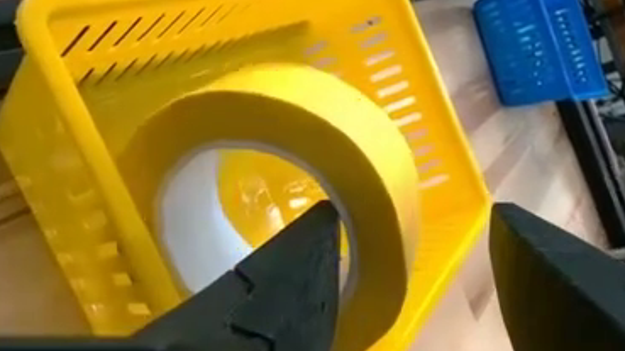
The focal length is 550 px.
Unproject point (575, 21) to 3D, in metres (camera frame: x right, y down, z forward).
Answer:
(0.253, -0.148, 0.498)

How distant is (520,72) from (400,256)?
0.350m

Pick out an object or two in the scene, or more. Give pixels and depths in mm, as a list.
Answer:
- yellow tape [285, 190]: 208 mm

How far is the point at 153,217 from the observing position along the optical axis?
12.3 cm

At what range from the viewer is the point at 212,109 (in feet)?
0.348

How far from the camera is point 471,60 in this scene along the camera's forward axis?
404mm

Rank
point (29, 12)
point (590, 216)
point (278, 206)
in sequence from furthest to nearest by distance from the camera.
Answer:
point (590, 216) → point (278, 206) → point (29, 12)

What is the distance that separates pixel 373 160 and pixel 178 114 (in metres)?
0.039

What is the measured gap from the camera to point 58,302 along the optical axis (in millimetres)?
145

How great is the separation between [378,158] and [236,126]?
0.091 feet

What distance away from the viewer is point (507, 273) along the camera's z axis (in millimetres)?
90

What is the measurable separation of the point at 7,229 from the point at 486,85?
35.7 cm

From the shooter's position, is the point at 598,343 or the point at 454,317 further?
the point at 454,317

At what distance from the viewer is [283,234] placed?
89 millimetres

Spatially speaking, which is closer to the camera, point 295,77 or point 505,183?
point 295,77

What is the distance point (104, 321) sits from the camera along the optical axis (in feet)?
0.459

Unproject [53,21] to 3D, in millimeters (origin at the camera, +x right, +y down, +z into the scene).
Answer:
(-47, -28, 102)

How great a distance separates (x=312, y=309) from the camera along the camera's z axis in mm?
80
